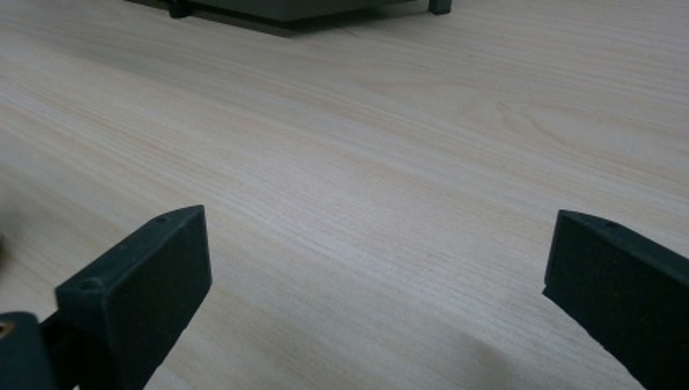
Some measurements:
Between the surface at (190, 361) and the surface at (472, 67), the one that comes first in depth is the surface at (190, 361).
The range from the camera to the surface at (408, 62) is 0.23 m.
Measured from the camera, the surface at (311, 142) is 0.18 m away.
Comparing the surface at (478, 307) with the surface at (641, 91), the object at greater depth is the surface at (641, 91).
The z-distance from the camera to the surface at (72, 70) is 0.23 m.
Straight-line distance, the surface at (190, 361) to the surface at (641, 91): 0.26 m.
